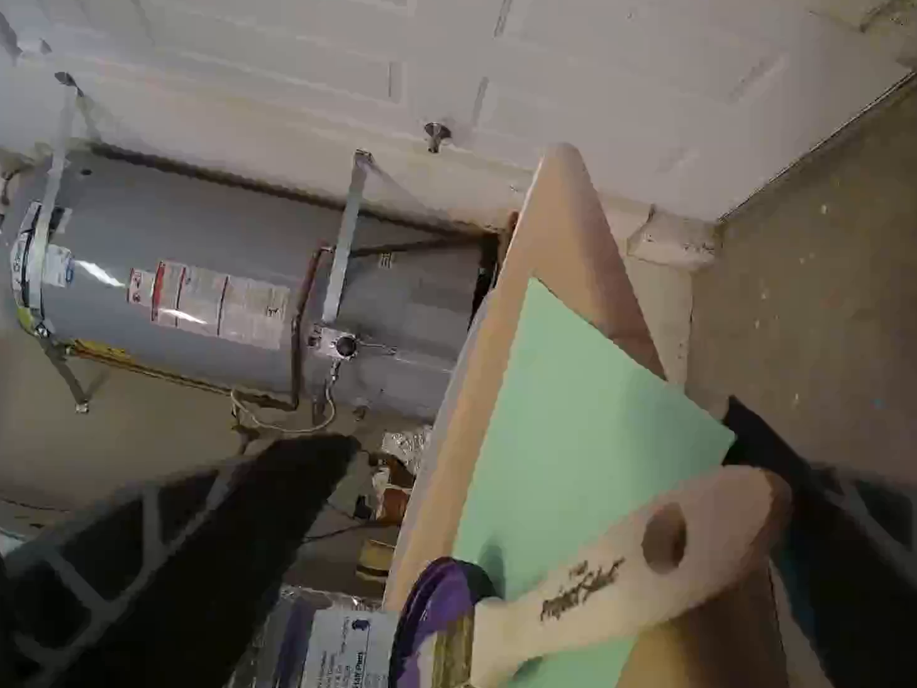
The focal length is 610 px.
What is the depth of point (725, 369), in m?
1.611
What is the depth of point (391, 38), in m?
1.272
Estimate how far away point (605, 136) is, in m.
1.462
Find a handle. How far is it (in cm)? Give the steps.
Position in the image: (663, 560)
Edge pixels: (600, 536), (653, 626)
Apparent size = sqrt((653 - 600)^2 + (626 - 536)^2) = 104 px
True size ≈ 1.9 cm
Depth = focal length * true size / apparent size = 610 * 1.9 / 104 = 11.1 cm
